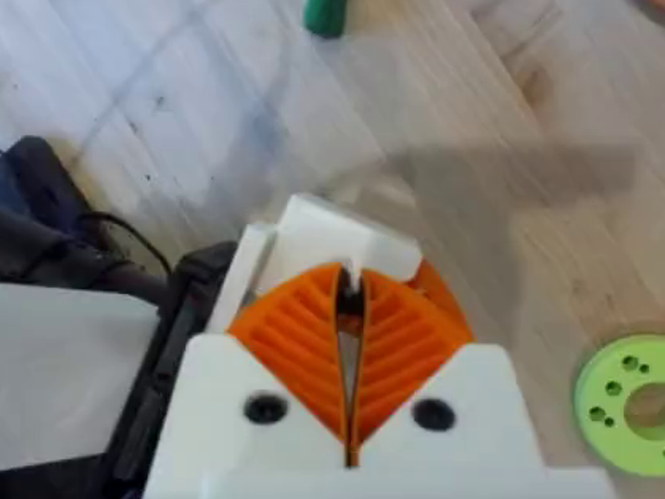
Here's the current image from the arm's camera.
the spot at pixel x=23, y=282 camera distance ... 21.2 cm
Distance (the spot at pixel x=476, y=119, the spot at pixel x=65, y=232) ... 28.9 cm
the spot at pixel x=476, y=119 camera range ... 36.7 cm
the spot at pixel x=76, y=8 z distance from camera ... 39.9 cm
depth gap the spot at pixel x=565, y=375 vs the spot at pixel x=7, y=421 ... 20.8 cm
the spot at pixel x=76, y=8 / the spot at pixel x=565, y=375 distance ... 41.2 cm
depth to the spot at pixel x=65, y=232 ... 40.6 cm
